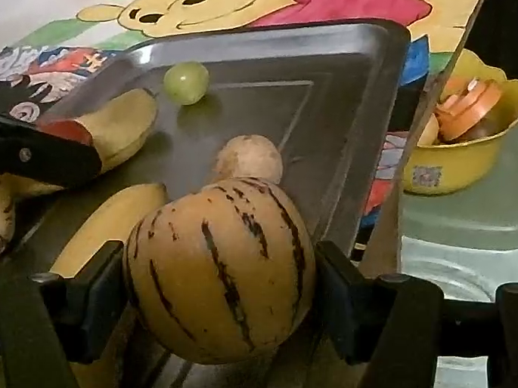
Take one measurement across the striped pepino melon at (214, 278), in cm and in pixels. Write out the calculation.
Real size ≈ 4.3 cm
Edges: (139, 312), (309, 236)
Size in pixels = sqrt((309 - 139)^2 + (312 - 236)^2) = 186 px
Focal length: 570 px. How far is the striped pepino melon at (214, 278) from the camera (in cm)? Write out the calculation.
Distance from the camera = focal length * real size / size in pixels = 570 * 4.3 / 186 = 13.2 cm
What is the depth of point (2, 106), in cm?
39.1
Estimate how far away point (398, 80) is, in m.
0.259
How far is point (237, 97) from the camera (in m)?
0.316
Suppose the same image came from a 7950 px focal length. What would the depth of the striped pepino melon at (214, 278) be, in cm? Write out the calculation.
Distance from the camera = focal length * real size / size in pixels = 7950 * 4.3 / 186 = 183.8 cm
